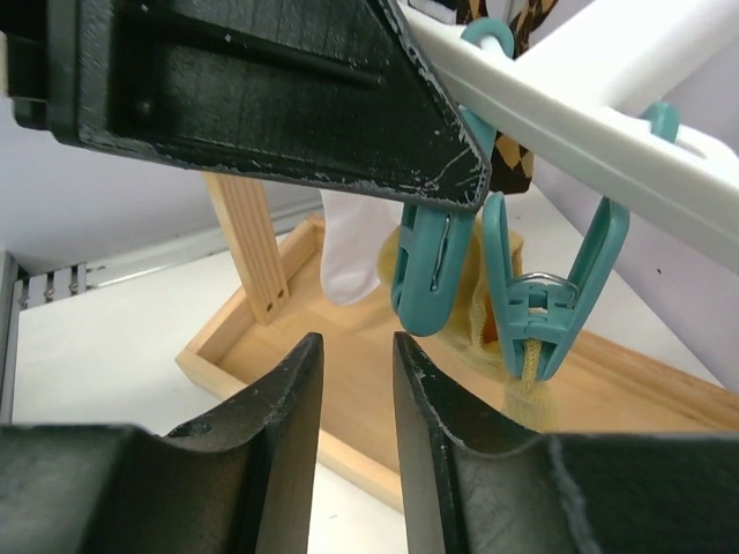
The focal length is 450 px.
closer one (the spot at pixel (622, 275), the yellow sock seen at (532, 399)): The yellow sock seen at (532, 399)
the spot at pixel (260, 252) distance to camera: 43.9 centimeters
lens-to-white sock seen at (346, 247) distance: 37.8 centimeters
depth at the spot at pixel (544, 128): 8.7 centimeters
